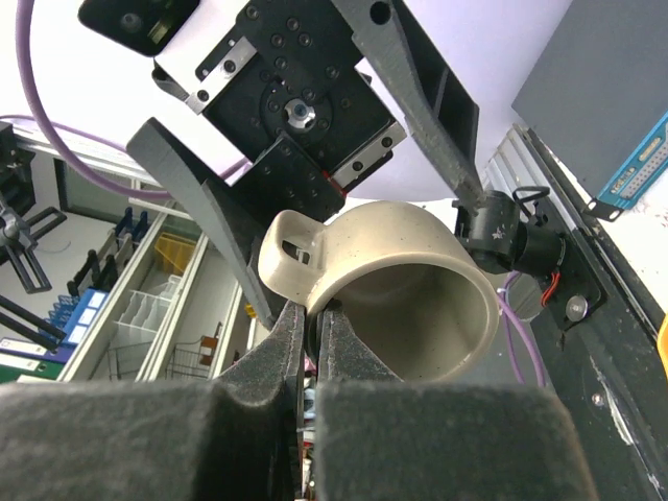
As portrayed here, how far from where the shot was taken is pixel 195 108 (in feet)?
0.66

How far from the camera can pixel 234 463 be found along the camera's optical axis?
0.05m

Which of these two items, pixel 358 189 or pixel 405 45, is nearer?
pixel 405 45

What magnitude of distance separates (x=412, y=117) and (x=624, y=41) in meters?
0.47

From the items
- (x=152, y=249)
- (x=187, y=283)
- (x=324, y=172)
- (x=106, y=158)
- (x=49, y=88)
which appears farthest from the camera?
(x=152, y=249)

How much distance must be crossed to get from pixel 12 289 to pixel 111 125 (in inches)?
77.97

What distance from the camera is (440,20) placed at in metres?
0.61

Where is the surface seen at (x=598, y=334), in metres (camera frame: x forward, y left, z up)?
(0.435, -0.281, -0.087)

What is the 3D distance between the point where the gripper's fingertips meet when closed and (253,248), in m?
0.05

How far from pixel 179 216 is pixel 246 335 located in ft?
3.15

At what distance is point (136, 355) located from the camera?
221.6 cm

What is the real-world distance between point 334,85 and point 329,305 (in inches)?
4.50

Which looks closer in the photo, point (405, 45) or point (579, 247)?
point (405, 45)

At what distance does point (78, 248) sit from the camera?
2565 millimetres

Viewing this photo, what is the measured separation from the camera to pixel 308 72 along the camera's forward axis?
0.621ft

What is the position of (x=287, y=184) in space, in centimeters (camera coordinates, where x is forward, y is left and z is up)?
(21.9, 2.6, 3.7)

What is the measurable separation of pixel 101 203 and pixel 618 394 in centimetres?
316.3

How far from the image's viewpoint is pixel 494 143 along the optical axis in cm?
73.9

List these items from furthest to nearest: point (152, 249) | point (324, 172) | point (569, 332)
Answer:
1. point (152, 249)
2. point (569, 332)
3. point (324, 172)

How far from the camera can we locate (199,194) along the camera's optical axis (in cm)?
19.0

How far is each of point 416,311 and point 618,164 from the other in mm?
370

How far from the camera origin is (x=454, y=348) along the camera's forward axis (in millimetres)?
155

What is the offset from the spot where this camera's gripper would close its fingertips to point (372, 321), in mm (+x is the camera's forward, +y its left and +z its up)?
(24, -21, -9)

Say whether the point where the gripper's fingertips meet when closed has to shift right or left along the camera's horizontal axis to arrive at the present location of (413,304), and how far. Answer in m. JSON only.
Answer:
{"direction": "right", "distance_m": 0.039}

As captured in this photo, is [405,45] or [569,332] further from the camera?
[569,332]

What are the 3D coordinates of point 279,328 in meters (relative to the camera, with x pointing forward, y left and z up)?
(0.111, 0.016, -0.020)

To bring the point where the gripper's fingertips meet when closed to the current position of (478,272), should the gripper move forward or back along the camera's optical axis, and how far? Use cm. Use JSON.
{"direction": "back", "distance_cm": 2.3}
